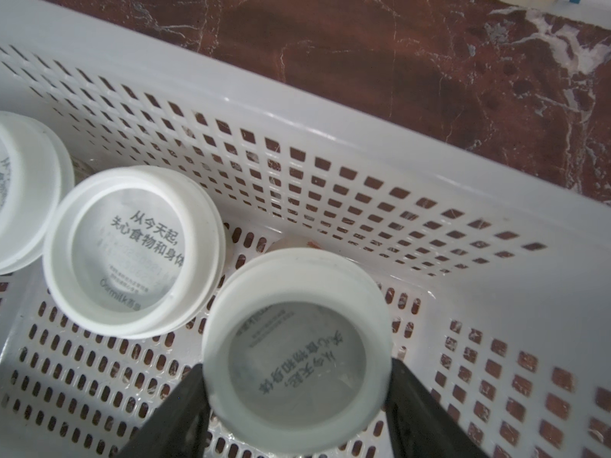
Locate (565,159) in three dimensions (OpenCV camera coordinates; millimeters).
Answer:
(189, -47, 191)

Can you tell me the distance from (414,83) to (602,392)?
0.189 meters

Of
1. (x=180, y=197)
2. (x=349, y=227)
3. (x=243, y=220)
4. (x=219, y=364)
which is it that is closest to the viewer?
(x=219, y=364)

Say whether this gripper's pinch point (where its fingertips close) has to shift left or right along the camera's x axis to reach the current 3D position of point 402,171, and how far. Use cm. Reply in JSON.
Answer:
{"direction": "right", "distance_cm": 3.5}

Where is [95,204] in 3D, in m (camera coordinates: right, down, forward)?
(-0.089, -0.010, 0.107)

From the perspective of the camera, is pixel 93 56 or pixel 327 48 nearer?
pixel 93 56

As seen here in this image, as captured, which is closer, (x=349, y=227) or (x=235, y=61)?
(x=349, y=227)

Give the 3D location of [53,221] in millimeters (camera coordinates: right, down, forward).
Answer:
(-103, -3, 103)

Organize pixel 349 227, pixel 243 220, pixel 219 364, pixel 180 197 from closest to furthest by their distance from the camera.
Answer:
pixel 219 364, pixel 180 197, pixel 349 227, pixel 243 220

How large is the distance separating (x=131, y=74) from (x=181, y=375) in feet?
0.563

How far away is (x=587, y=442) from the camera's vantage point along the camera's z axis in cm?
9.6

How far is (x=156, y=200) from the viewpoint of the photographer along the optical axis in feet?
0.353

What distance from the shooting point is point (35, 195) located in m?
0.109

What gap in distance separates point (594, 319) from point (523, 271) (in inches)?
0.98

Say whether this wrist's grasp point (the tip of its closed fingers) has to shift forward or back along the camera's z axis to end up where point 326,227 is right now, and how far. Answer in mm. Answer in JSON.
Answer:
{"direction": "forward", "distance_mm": 61}

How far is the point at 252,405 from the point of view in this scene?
87 mm

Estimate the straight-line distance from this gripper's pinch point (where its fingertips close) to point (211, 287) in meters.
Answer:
0.050

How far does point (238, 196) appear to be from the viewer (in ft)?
0.534

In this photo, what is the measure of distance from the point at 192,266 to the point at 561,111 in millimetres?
269

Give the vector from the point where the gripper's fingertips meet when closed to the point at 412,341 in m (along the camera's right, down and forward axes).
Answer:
(0.073, 0.021, 0.081)

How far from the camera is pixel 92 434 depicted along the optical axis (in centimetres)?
17.4

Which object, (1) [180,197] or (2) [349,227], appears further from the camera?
(2) [349,227]

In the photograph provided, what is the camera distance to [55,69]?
4.23 inches

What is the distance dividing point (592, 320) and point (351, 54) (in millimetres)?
200

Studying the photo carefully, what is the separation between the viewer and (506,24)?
0.651 ft

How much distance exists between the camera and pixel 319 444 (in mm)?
84

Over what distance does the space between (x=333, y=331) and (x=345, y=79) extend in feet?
0.583
